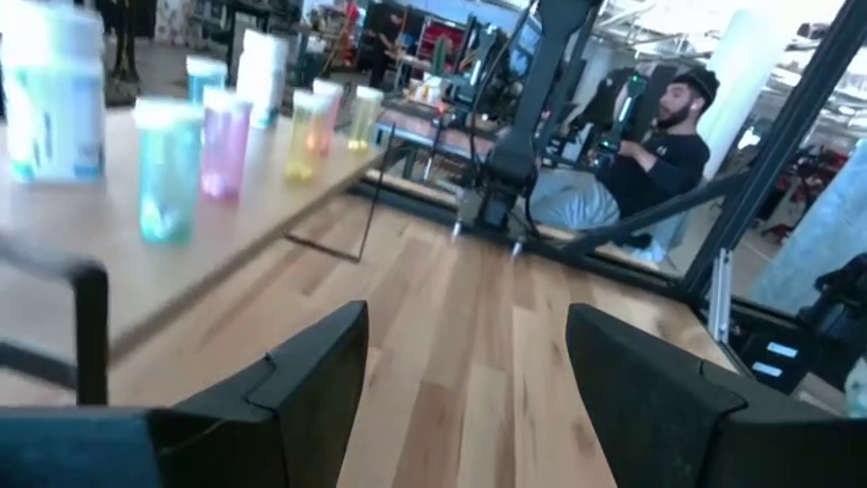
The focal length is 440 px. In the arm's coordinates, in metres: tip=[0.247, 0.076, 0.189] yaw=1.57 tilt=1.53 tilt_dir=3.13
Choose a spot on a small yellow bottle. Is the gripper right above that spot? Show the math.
Small yellow bottle: at (312, 103)
Going straight down, the gripper lands: below the picture
Gap right in the picture: about -0.106 m
Gap up in the picture: about 0.233 m
Picture right, in the arm's axes = (cos(yaw), sin(yaw)) = (cos(1.57), sin(1.57)) = (0.001, 1.000)
Picture up, in the arm's axes = (-sin(yaw), cos(yaw)) = (-1.000, 0.001)
Move = gap right * picture right + gap up * picture up = -0.106 * (0.001, 1.000) + 0.233 * (-1.000, 0.001) = (-0.233, -0.106) m
Goal = tip + move = (0.247, 0.076) + (-0.233, -0.106) = (0.014, -0.030) m
Distance to move = sqrt((-0.233)^2 + (-0.106)^2) = 0.256 m
Lined up (within 0.02 m)? 0.256 >= 0.02, so no
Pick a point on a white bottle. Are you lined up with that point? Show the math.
White bottle: at (266, 48)
Going straight down, the gripper lands: below the picture
Gap right in the picture: about -0.189 m
Gap up in the picture: about 0.364 m
Picture right, in the arm's axes = (cos(yaw), sin(yaw)) = (cos(1.57), sin(1.57)) = (0.001, 1.000)
Picture up, in the arm's axes = (-sin(yaw), cos(yaw)) = (-1.000, 0.001)
Move = gap right * picture right + gap up * picture up = -0.189 * (0.001, 1.000) + 0.364 * (-1.000, 0.001) = (-0.364, -0.189) m
Goal = tip + move = (0.247, 0.076) + (-0.364, -0.189) = (-0.117, -0.113) m
Distance to move = sqrt((-0.364)^2 + (-0.189)^2) = 0.410 m
Lined up (within 0.02 m)? 0.410 >= 0.02, so no
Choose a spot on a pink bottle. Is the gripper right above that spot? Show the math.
Pink bottle: at (226, 107)
Going straight down, the gripper lands: below the picture
Gap right in the picture: about -0.133 m
Gap up in the picture: about 0.160 m
Picture right, in the arm's axes = (cos(yaw), sin(yaw)) = (cos(1.57), sin(1.57)) = (0.001, 1.000)
Picture up, in the arm's axes = (-sin(yaw), cos(yaw)) = (-1.000, 0.001)
Move = gap right * picture right + gap up * picture up = -0.133 * (0.001, 1.000) + 0.160 * (-1.000, 0.001) = (-0.160, -0.133) m
Goal = tip + move = (0.247, 0.076) + (-0.160, -0.133) = (0.087, -0.057) m
Distance to move = sqrt((-0.160)^2 + (-0.133)^2) = 0.208 m
Lined up (within 0.02 m)? 0.208 >= 0.02, so no
